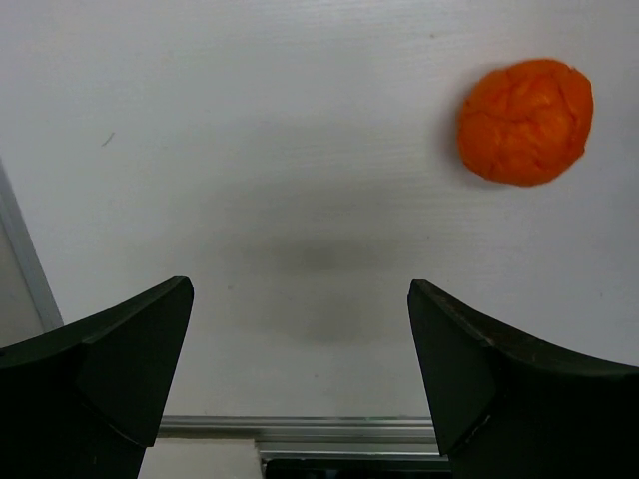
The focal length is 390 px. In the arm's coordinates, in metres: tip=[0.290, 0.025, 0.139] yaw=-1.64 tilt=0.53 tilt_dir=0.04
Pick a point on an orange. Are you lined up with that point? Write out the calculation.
Orange: at (524, 119)
Spot straight below the gripper: (318, 202)
Gap right in the picture ≈ 0.100 m
Gap up in the picture ≈ 0.058 m
Picture right, in the arm's axes = (cos(yaw), sin(yaw)) = (cos(-1.64), sin(-1.64)) = (-0.069, -0.998)
Picture up, in the arm's axes = (-sin(yaw), cos(yaw)) = (0.998, -0.069)
Move = gap right · picture right + gap up · picture up = 0.100 · (-0.069, -0.998) + 0.058 · (0.998, -0.069) = (0.051, -0.104) m
Goal = tip + move = (0.290, 0.025) + (0.051, -0.104) = (0.341, -0.079) m
Distance to move = √(0.051² + (-0.104)²) = 0.116 m
Lined up (within 0.02 m)? 0.116 ≥ 0.02, so no
